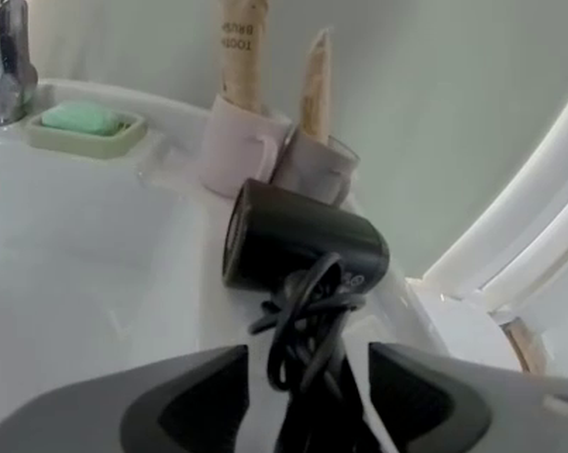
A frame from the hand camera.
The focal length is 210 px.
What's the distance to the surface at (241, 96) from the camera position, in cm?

roughly 17.4 cm

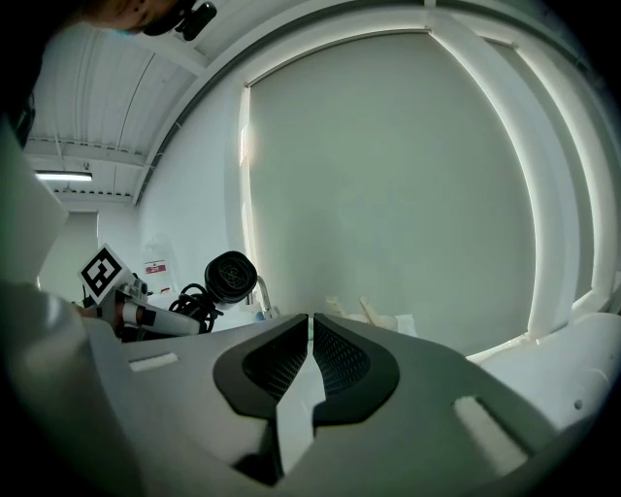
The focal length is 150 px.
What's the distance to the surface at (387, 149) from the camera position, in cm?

roughly 51.3 cm

